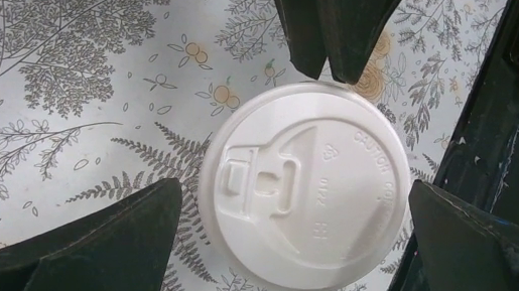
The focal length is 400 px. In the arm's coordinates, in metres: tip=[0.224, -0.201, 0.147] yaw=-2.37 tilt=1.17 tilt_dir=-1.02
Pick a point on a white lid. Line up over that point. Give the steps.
White lid: at (305, 175)
Spot straight below the gripper: (295, 189)
Gap right in the image ≈ 0.002 m
Gap up in the image ≈ 0.005 m
Image right, in the arm's axes = (cos(yaw), sin(yaw)) = (cos(-2.37), sin(-2.37)) = (-0.717, -0.697)
Image up, in the arm's axes = (-sin(yaw), cos(yaw)) = (0.697, -0.717)
Move = gap right × image right + gap up × image up = 0.002 × (-0.717, -0.697) + 0.005 × (0.697, -0.717) = (0.002, -0.005) m
Target = tip + move = (0.224, -0.201) + (0.002, -0.005) = (0.226, -0.206) m
Length of the move = √(0.002² + (-0.005)²) = 0.005 m
Lined up already (within 0.02 m)? 0.005 < 0.02, so yes
